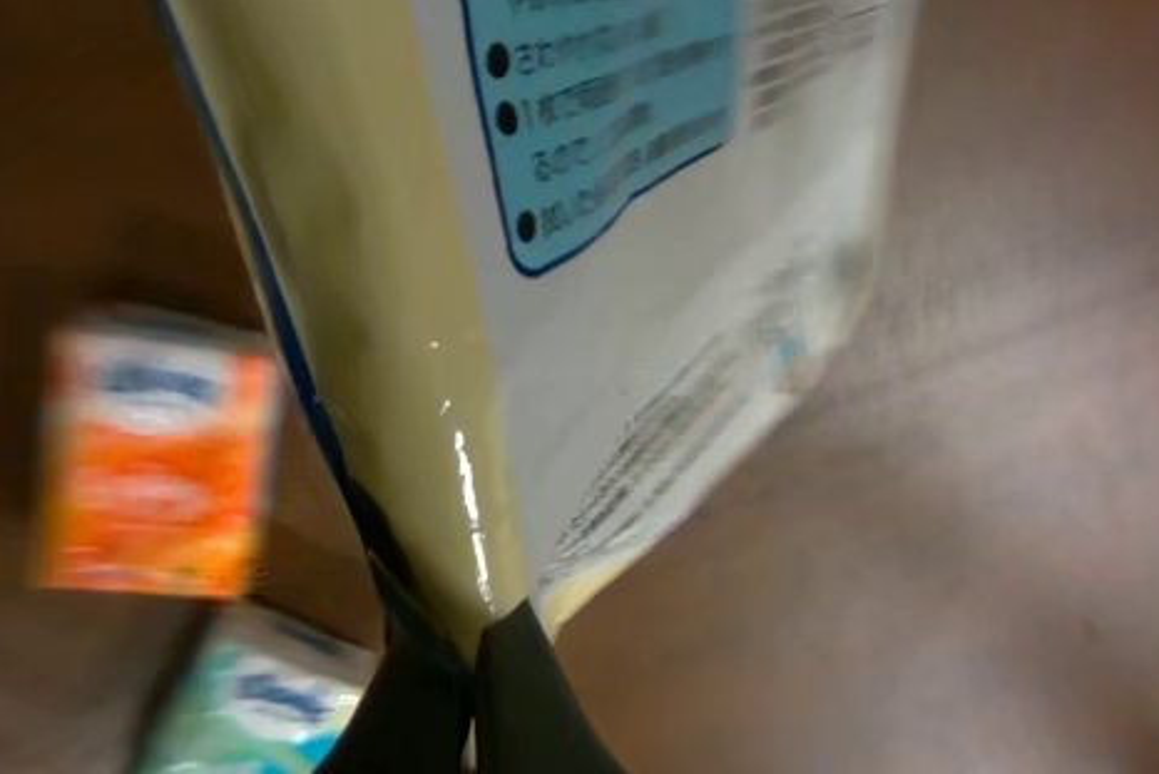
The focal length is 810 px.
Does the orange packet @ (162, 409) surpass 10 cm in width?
no

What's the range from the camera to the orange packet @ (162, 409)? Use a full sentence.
Seen from the camera, the orange packet @ (162, 409) lies at a depth of 20.7 cm.

